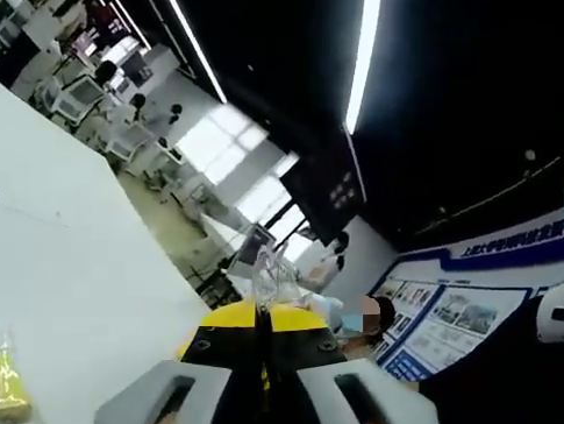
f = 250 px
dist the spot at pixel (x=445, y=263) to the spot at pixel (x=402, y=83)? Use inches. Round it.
81
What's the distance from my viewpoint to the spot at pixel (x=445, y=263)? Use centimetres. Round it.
240
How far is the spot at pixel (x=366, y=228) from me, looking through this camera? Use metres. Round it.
4.67
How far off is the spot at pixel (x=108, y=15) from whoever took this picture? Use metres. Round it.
1.64
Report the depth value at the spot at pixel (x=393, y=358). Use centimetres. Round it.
185
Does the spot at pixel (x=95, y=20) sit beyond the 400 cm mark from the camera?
No.
